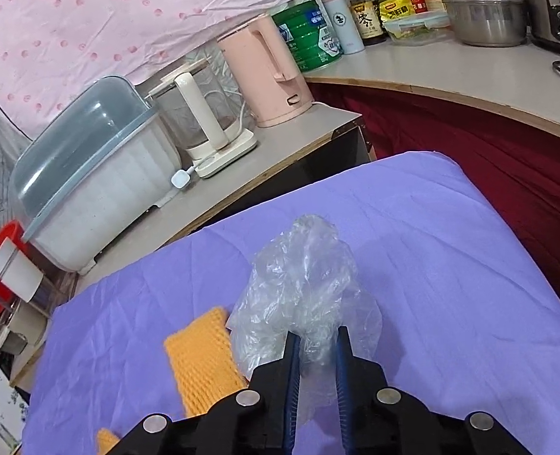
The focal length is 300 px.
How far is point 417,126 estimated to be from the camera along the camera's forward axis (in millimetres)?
526

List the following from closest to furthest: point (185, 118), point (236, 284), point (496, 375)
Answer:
1. point (496, 375)
2. point (236, 284)
3. point (185, 118)

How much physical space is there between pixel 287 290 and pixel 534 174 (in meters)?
0.420

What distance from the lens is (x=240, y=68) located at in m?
0.591

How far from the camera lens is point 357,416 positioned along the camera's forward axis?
0.209 feet

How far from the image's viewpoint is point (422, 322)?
0.177m

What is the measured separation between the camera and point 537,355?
0.120 m

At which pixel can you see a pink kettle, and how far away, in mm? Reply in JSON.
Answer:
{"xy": [267, 78], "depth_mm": 593}

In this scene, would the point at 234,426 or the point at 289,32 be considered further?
the point at 289,32

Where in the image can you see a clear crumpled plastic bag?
(306, 279)

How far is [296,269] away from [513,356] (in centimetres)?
14.2

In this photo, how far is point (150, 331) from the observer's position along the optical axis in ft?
0.943

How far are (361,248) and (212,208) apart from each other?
0.314 metres

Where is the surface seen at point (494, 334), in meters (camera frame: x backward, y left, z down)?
(-0.145, -0.132, 0.064)

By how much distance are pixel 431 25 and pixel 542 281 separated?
640 mm

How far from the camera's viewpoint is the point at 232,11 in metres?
0.657

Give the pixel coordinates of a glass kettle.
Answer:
(203, 122)

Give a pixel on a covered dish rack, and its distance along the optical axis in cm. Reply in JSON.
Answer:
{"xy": [91, 171], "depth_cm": 48.9}

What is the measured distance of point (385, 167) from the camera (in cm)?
31.7

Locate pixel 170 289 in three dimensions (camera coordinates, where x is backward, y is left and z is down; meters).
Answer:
(-0.321, 0.124, 0.066)
